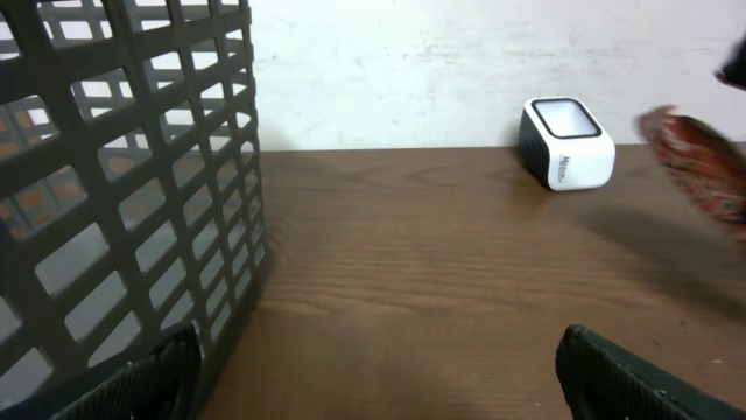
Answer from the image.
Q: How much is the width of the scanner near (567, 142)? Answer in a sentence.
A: The real width of the scanner near (567, 142) is roughly 0.119 metres.
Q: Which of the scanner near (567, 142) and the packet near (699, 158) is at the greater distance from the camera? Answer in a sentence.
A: Between the scanner near (567, 142) and the packet near (699, 158), the object deeper in the scene is the scanner.
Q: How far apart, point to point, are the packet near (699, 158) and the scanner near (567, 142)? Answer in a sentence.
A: Measured in 3D, the distance from the packet near (699, 158) to the scanner near (567, 142) is 0.206 metres.
